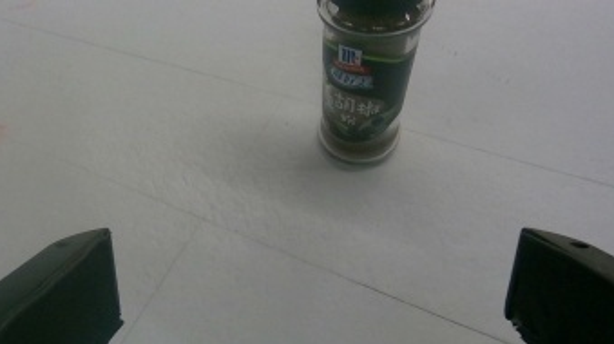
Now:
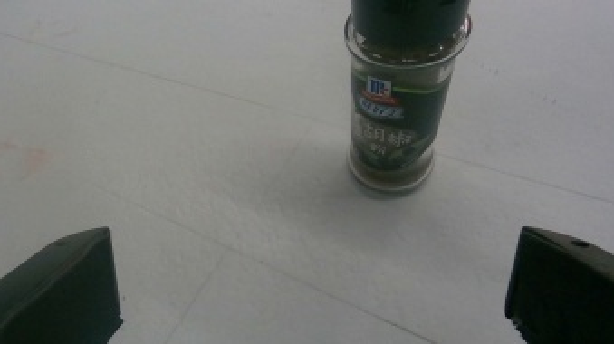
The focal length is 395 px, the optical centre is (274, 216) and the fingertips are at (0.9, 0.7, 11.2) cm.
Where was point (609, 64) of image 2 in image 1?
[554, 49]
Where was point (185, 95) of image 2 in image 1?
[154, 70]
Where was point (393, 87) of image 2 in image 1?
[364, 56]
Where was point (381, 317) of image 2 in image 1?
[352, 279]
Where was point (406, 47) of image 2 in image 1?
[376, 15]
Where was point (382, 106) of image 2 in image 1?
[353, 75]
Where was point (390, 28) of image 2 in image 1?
out of view
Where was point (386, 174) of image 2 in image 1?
[356, 145]
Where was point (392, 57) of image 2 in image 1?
[362, 24]
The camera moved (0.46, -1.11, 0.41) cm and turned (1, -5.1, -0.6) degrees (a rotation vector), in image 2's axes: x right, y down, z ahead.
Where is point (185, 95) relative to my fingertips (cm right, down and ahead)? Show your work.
Match in image 1: (154, 70)
Lens distortion: small
With the camera's turn undone = (154, 70) rotated by (-1, 5.1, 0.6) degrees = (194, 80)
Disparity in y = 80 − 95 = -15 px
Pixels from centre = 80 − 216 = -136 px
Depth = (focal length × move down − pixels from centre × move ahead) / disparity = (395 × (-1.11) − (-136) × 0.41) / (-15) = (-438.45 − (-55.76)) / (-15) = -382.69 / (-15) = 25.5 cm
Right of the camera = (x − centre x) × depth / focal length = (185 − 274) × 25.5 / 395 = -5.7 cm
Down from the camera = (y − centre y) × depth / focal length = (95 − 216) × 25.5 / 395 = -7.8 cm
From the fingertips = (right, down, depth) − fingertips = (-5.7, -7.8, 25.5) − (0.9, 0.7, 11.2) = (-6.6, -8.5, 14.3) cm
Between the fingers? no
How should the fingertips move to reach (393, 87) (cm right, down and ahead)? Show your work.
Match in image 1: (364, 56)
Lens distortion: small
With the camera's turn undone = (364, 56) rotated by (-1, 5.1, 0.6) degrees = (403, 61)
Disparity in y = 61 − 87 = -26 px
Pixels from centre = 61 − 216 = -155 px
Depth = (focal length × move down − pixels from centre × move ahead) / disparity = (395 × (-1.11) − (-155) × 0.41) / (-26) = (-438.45 − (-63.55)) / (-26) = -374.9 / (-26) = 14.4 cm
Right of the camera = (x − centre x) × depth / focal length = (393 − 274) × 14.4 / 395 = 4.3 cm
Down from the camera = (y − centre y) × depth / focal length = (87 − 216) × 14.4 / 395 = -4.7 cm
From the fingertips = (right, down, depth) − fingertips = (4.3, -4.7, 14.4) − (0.9, 0.7, 11.2) = (3.4, -5.4, 3.2) cm
Between the fingers? no
